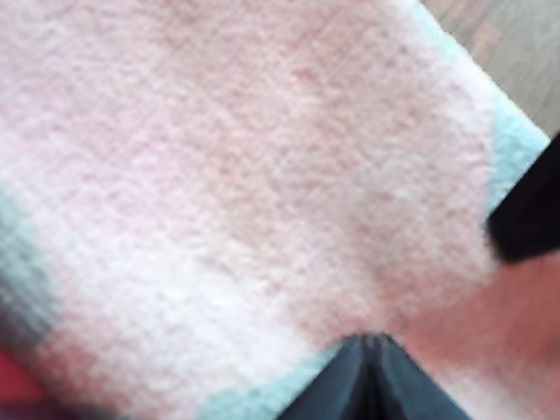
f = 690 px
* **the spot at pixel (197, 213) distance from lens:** 0.121 metres
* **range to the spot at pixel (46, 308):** 0.105 metres
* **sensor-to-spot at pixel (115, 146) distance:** 0.120 metres
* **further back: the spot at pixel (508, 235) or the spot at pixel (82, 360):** the spot at pixel (508, 235)
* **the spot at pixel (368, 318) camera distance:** 0.127 metres
